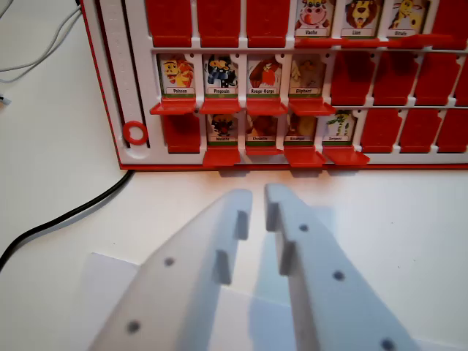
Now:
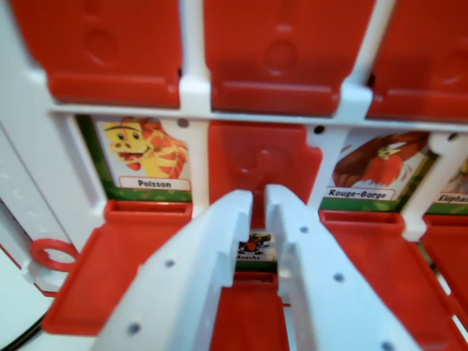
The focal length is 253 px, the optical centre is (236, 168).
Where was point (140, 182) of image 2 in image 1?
[174, 90]
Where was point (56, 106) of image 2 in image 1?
[153, 47]
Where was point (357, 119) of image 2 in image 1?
[245, 47]
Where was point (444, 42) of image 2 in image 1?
[262, 21]
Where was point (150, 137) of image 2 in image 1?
[179, 66]
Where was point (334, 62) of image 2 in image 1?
[233, 29]
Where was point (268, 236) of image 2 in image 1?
[231, 121]
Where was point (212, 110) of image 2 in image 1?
[201, 47]
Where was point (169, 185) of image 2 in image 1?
[186, 91]
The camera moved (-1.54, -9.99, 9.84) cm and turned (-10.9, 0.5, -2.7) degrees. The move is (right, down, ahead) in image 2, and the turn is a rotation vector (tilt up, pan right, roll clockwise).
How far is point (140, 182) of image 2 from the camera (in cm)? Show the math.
Match in image 1: (174, 90)
Lens distortion: small
With the camera's turn undone = (174, 90) rotated by (10.9, -0.5, 2.7) degrees = (172, 30)
Parallax in y = 30 − 182 = -152 px
Pixels from centre = 30 − 168 = -138 px
Depth = (focal length × move down − pixels from centre × move ahead) ÷ parallax = (253 × (-9.99) − (-138) × 9.84) ÷ (-152) = (-2527.47 − (-1357.92)) ÷ (-152) = -1169.55 ÷ (-152) = 7.7 cm
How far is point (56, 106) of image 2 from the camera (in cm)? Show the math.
Match in image 1: (153, 47)
Lens distortion: small
With the camera's turn undone = (153, 47) rotated by (10.9, -0.5, 2.7) degrees = (148, -24)
Parallax in y = -24 − 106 = -130 px
Pixels from centre = -24 − 168 = -192 px
Depth = (focal length × move down − pixels from centre × move ahead) ÷ parallax = (253 × (-9.99) − (-192) × 9.84) ÷ (-130) = (-2527.47 − (-1889.28)) ÷ (-130) = -638.19 ÷ (-130) = 4.9 cm
